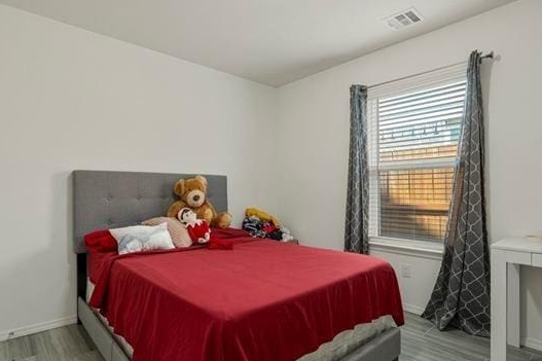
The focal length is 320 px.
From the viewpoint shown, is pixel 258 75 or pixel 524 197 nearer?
pixel 524 197

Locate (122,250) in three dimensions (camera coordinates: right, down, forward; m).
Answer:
(-1.08, 0.51, 2.28)

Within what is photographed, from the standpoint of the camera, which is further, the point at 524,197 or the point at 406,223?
the point at 406,223

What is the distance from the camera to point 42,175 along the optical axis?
2.47m

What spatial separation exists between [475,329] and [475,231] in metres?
0.74

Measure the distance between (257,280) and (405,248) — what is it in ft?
5.93

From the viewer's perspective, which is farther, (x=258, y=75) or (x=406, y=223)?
(x=258, y=75)

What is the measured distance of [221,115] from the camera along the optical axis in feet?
12.0

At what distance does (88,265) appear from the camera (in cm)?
254

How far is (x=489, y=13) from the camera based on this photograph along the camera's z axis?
2456 millimetres

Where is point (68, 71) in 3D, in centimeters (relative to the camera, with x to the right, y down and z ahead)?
(-167, -90, 261)

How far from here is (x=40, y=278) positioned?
2.46m

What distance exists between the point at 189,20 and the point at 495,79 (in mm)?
2412

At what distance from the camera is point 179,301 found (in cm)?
140

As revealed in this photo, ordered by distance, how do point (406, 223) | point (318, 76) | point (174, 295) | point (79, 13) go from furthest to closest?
point (318, 76)
point (406, 223)
point (79, 13)
point (174, 295)

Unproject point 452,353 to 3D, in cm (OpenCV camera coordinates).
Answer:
(123, 117, 215)

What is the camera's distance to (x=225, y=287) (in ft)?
5.11

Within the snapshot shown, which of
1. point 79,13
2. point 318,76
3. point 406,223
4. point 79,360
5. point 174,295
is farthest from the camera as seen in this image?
point 318,76

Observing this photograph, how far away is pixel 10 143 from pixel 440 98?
3462 mm

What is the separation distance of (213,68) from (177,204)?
1599 millimetres

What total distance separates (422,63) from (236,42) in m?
1.69

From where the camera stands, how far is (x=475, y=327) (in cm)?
240

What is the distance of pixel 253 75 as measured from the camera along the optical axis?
12.5ft
